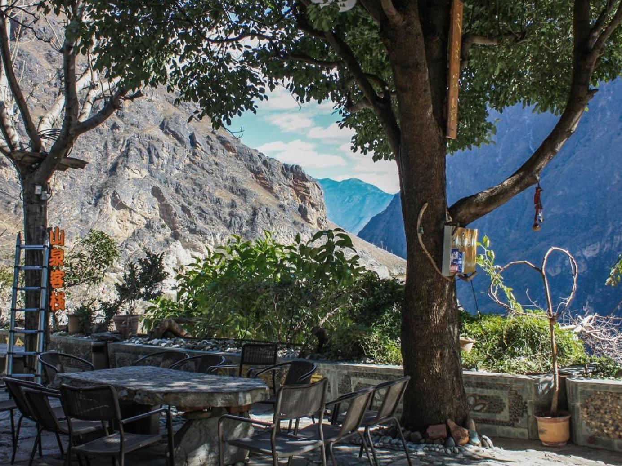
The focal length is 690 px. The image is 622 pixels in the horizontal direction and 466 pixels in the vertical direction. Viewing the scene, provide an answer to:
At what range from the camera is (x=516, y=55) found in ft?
25.4

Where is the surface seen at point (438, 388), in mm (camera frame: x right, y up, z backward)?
(1057, -1294, -5737)

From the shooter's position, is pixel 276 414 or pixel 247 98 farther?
pixel 247 98

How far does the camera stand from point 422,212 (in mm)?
5812

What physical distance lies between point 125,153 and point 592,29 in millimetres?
60230

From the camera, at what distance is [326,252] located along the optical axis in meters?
8.32

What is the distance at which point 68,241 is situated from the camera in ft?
169

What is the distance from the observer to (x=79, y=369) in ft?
32.7

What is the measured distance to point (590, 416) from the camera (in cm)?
590

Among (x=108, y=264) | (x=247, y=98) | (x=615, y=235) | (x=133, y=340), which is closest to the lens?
(x=247, y=98)

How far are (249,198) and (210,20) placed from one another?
192 feet

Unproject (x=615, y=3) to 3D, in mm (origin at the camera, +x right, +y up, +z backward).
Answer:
(3033, 2282, -6747)

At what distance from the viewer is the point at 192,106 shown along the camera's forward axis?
255 ft

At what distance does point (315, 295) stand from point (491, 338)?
2.17 metres

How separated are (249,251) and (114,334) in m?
2.79

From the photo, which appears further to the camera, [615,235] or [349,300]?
[615,235]

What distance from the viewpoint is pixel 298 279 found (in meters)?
8.53

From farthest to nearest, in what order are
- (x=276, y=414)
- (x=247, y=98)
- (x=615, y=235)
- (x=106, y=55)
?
(x=615, y=235), (x=247, y=98), (x=106, y=55), (x=276, y=414)

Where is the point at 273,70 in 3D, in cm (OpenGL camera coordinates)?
(-43, 183, -767)

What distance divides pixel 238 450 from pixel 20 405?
1561mm

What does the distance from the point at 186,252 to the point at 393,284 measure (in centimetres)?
4959

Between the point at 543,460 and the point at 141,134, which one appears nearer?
the point at 543,460

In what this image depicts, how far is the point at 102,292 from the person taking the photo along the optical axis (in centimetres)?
1844
